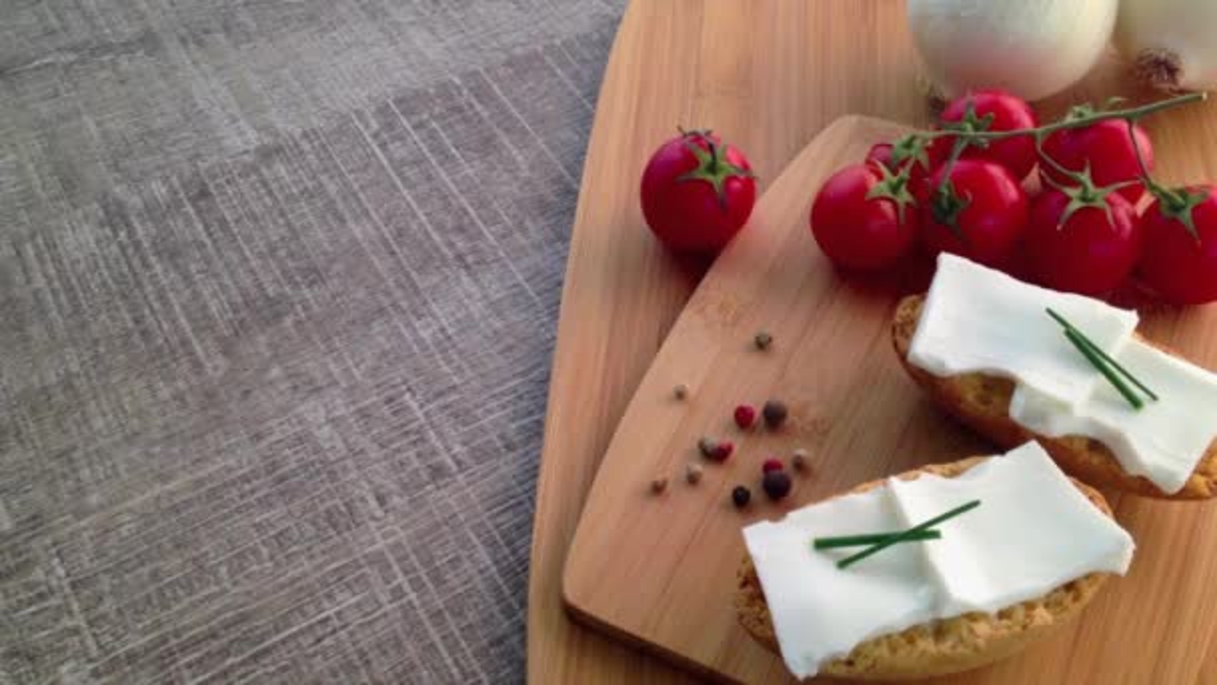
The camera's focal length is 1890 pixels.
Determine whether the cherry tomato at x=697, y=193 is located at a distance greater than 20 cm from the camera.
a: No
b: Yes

b

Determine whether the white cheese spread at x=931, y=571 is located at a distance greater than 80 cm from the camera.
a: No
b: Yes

a

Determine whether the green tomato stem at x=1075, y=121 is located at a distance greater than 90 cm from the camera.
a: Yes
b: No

b

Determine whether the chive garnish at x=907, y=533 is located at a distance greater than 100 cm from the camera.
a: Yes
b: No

b

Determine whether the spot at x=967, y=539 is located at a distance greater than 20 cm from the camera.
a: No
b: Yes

b

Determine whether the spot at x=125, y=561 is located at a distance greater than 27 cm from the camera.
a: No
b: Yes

b

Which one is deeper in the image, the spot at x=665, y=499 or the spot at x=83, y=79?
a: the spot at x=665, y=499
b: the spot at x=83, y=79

b

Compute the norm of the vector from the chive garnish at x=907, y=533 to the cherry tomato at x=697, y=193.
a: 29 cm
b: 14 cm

b

